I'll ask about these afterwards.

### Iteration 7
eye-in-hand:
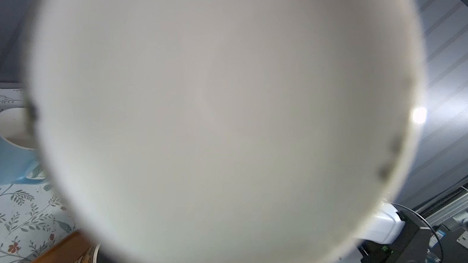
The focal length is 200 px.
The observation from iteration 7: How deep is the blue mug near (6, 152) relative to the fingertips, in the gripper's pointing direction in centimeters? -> 17.9

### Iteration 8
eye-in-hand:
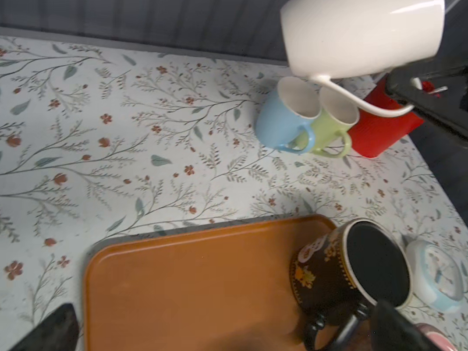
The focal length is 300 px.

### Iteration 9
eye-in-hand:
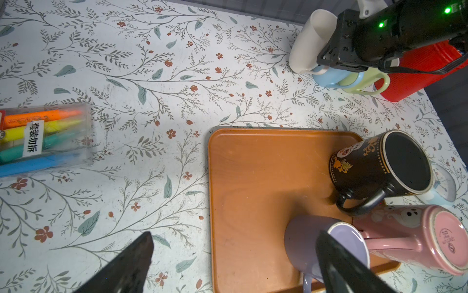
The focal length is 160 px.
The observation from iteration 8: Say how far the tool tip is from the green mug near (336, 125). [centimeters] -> 44.8
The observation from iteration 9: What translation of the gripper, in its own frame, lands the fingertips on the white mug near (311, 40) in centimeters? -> right: 16.4; up: 11.9; forward: 32.9
